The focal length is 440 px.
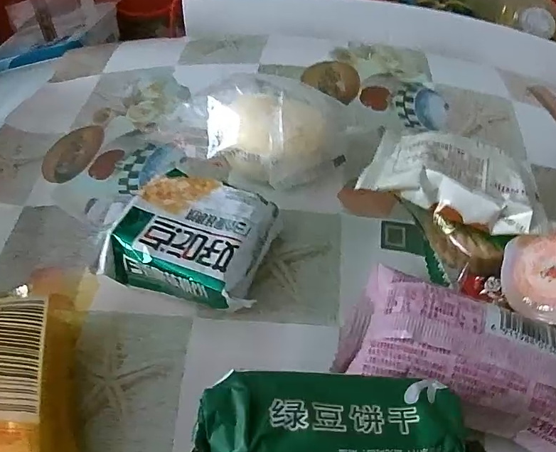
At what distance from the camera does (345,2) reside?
34.1 cm

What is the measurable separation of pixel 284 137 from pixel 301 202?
0.123 ft

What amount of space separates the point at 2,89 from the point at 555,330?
0.47 m

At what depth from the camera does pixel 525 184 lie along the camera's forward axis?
183mm

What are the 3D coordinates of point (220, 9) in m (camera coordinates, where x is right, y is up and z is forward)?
(-0.056, 0.198, 0.360)

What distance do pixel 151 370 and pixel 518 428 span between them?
14.5 cm

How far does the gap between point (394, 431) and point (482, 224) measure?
11.5 cm

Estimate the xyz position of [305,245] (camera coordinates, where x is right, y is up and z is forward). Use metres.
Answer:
(0.013, -0.009, 0.208)

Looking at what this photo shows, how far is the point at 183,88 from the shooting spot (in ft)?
0.96

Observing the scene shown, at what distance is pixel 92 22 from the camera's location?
1.386 ft

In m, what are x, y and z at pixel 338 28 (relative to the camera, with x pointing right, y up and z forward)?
(0.046, 0.176, 0.355)

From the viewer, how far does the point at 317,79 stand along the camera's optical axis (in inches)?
11.51

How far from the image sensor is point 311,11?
0.35m

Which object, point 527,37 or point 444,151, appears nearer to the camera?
point 444,151

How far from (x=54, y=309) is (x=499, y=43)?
39.0 cm

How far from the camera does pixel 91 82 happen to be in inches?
12.15

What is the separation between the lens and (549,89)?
312mm

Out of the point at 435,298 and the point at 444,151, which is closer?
the point at 435,298

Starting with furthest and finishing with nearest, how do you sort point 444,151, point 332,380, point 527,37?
point 527,37 → point 444,151 → point 332,380

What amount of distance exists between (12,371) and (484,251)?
196mm

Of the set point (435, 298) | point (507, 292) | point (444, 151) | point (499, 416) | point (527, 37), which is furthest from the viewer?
point (527, 37)

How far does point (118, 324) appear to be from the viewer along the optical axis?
0.18 metres

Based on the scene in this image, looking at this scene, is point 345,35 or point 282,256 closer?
point 282,256
